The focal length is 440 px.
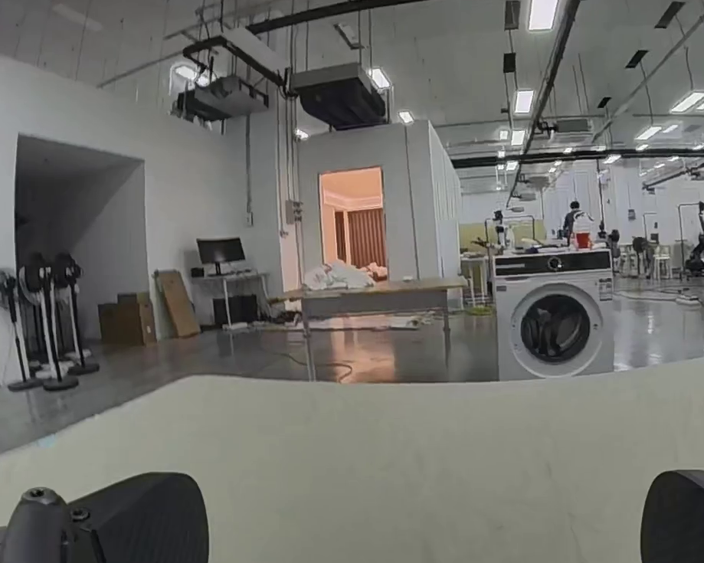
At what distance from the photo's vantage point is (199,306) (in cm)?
611.4

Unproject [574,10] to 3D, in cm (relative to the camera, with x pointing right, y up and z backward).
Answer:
(244.7, 316.1, -389.0)

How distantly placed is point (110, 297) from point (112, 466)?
569.9cm

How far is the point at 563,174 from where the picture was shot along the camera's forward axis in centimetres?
732.1

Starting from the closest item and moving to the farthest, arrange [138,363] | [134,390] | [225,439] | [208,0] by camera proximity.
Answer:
1. [225,439]
2. [134,390]
3. [138,363]
4. [208,0]

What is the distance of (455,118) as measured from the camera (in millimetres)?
8806

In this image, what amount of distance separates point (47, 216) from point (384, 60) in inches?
285.66

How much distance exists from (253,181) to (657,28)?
834.8 cm

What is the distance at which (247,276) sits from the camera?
6350mm

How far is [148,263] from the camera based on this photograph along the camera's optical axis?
209.07 inches

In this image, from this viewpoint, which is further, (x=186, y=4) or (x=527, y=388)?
(x=186, y=4)

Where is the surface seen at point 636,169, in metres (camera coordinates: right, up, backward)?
(5.281, 2.122, -6.767)

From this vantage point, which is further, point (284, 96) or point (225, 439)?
point (284, 96)

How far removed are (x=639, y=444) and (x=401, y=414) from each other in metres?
0.460

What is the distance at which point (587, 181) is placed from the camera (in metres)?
7.146

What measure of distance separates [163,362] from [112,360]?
696mm

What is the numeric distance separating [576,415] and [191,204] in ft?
20.570

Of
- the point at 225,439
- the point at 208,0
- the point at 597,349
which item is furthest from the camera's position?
the point at 208,0

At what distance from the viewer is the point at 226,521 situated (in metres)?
0.501

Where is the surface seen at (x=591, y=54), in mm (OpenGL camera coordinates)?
(4956, 4911, -7456)

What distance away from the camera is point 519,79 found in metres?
8.327

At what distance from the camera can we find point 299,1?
6.045m
